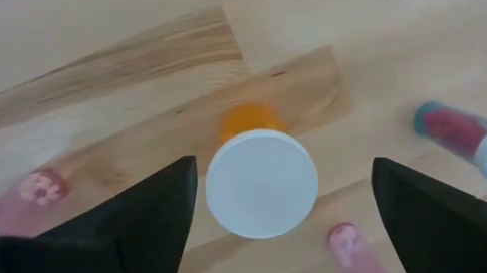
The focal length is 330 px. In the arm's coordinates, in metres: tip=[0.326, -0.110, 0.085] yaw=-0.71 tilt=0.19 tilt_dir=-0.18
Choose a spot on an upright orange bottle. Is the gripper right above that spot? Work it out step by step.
Upright orange bottle: pixel (261, 180)
Going straight down, the gripper lands at: (278, 155)
Offset right in the image ~ -0.006 m
Offset up in the image ~ -0.009 m
Image right, in the arm's axes = (cos(yaw), sin(yaw)) = (cos(-0.71), sin(-0.71)) = (0.758, -0.652)
Image up, in the arm's axes = (-sin(yaw), cos(yaw)) = (0.652, 0.758)
Move = offset right * image right + offset up * image up = -0.006 * (0.758, -0.652) + (-0.009) * (0.652, 0.758) = (-0.010, -0.003) m
New position = tip + move = (0.326, -0.110) + (-0.010, -0.003) = (0.316, -0.113) m
Distance to move = sqrt((-0.010)**2 + (-0.003)**2) = 0.010 m
Lined up (within 0.02 m)? 0.010 < 0.02, so yes
